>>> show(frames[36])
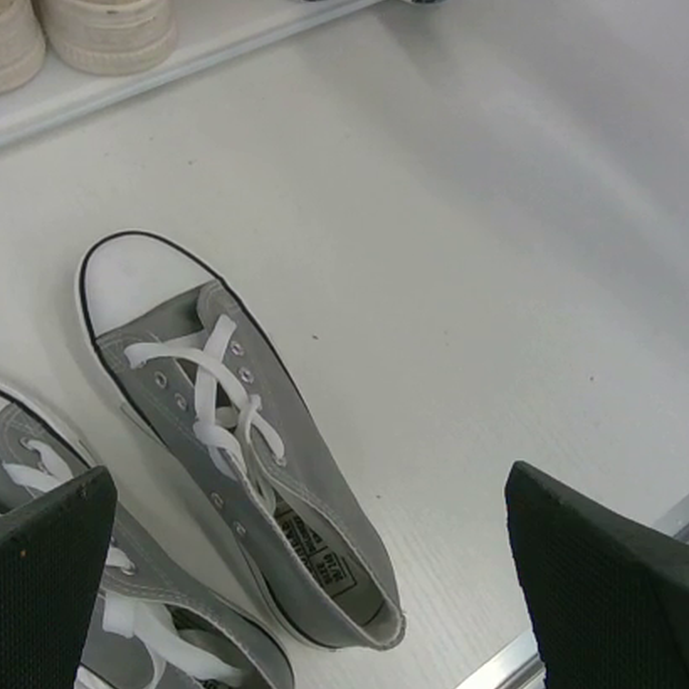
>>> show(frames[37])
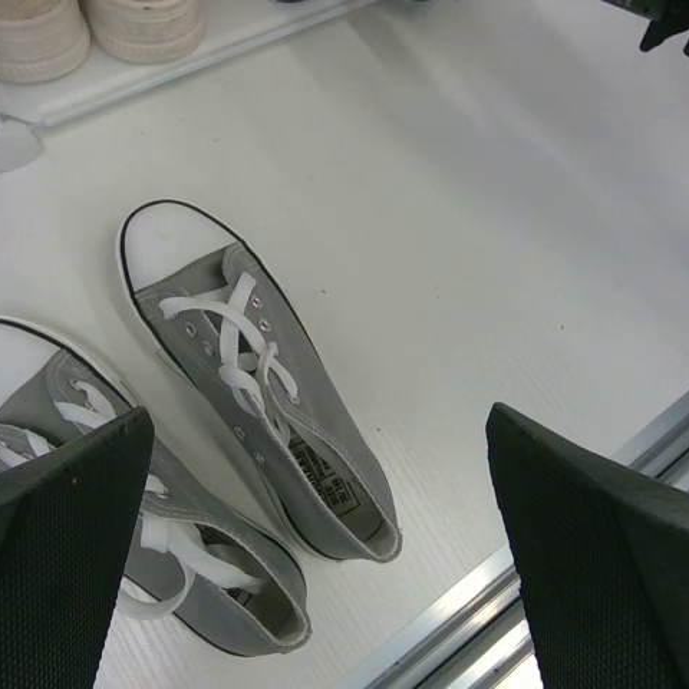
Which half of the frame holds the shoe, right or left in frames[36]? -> Left
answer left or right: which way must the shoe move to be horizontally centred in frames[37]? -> Right
